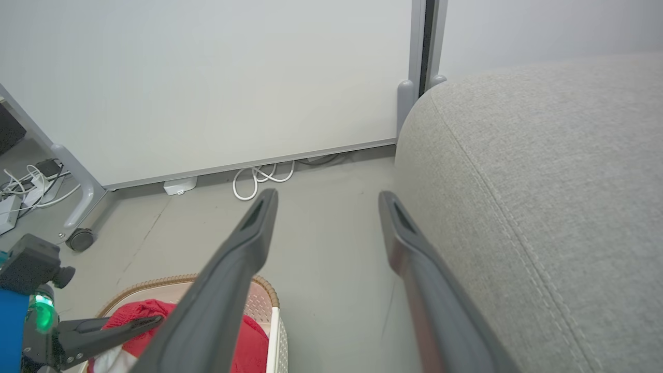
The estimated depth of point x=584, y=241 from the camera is 5.7 inches.
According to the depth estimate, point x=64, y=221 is 31.4 inches from the camera.
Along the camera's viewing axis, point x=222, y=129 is 26.2 inches out.
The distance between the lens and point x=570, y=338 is 4.9 inches.
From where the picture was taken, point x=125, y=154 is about 27.3 inches away.
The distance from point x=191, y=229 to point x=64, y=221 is 20.3 inches.
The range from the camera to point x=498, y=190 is 7.8 inches.
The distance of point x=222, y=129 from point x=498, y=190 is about 25.3 inches.
